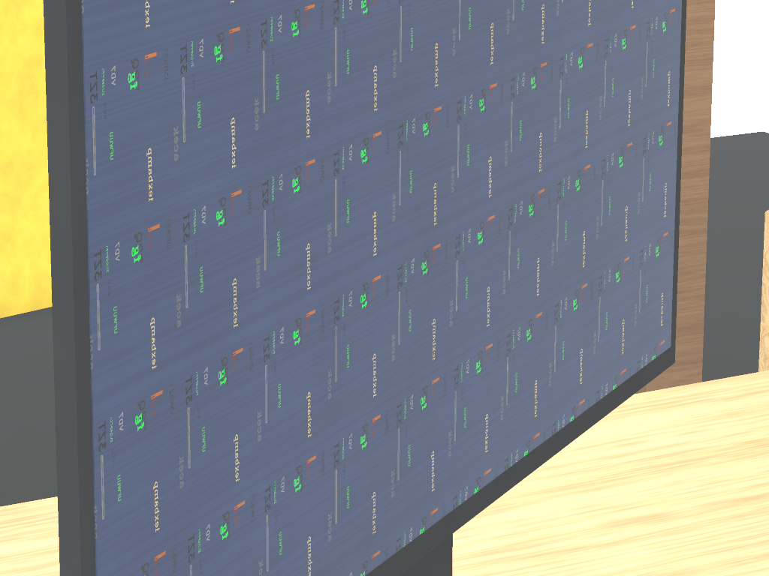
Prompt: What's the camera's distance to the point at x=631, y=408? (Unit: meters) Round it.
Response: Close to 1.78 m.

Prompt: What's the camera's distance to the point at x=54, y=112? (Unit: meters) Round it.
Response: Close to 0.82 m.

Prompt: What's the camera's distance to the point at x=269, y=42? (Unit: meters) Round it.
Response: Close to 0.94 m.

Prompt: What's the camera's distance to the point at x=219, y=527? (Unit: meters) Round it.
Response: Close to 0.94 m.

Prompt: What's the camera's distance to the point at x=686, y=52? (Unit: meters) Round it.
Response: Close to 2.79 m.

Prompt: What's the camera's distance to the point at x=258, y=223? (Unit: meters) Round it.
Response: Close to 0.94 m.

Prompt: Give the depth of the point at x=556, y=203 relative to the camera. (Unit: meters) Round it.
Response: Maybe 1.21 m.

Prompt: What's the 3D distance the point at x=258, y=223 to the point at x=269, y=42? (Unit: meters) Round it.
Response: That's roughly 0.06 m.

